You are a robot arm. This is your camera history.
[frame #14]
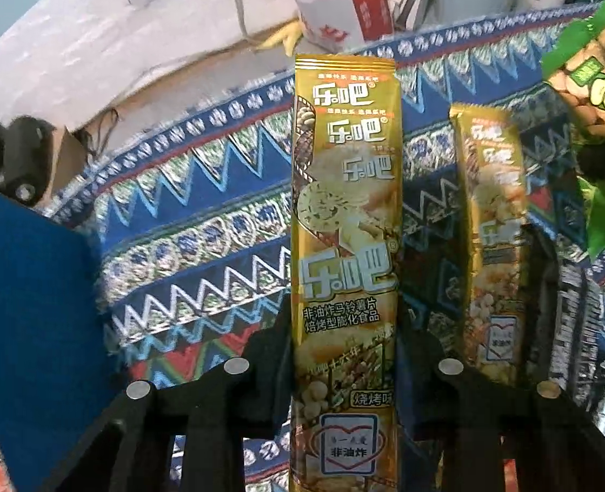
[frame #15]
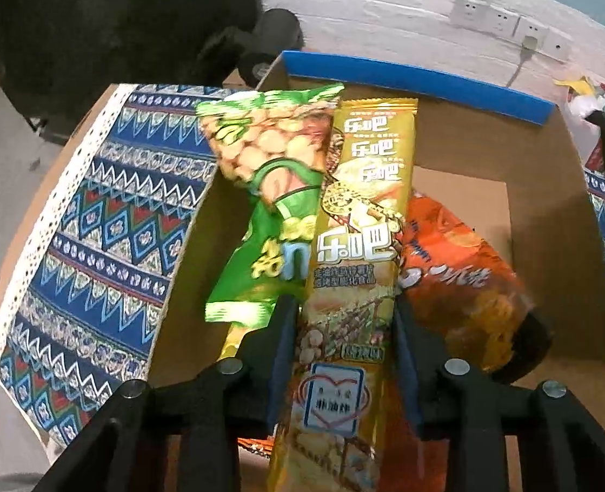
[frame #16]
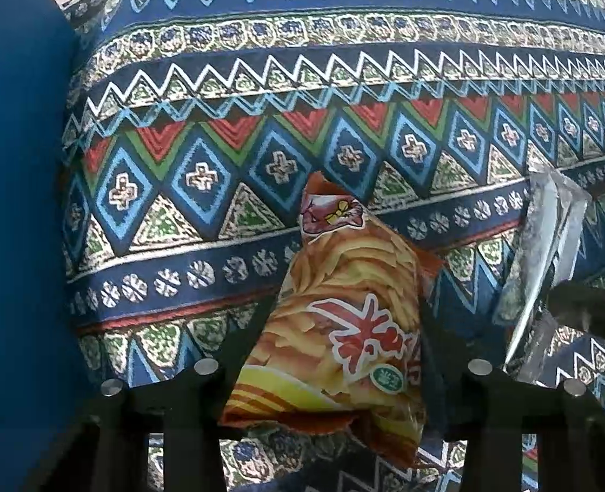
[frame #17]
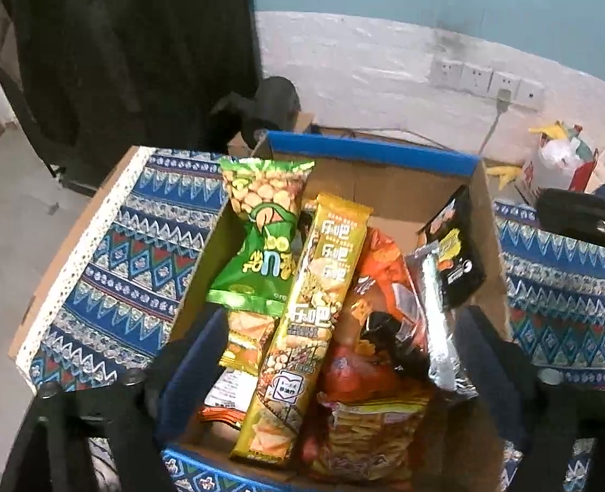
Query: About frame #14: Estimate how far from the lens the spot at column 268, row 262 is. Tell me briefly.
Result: 19.3 centimetres from the camera.
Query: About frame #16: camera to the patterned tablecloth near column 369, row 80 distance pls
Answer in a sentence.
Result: It's roughly 16.4 centimetres from the lens.
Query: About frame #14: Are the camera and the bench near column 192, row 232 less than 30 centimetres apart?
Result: Yep
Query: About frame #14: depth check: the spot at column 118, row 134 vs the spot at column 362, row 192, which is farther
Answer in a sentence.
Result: The spot at column 118, row 134, it's more distant.
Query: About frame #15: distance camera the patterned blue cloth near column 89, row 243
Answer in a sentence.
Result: I'd say 28.7 centimetres.
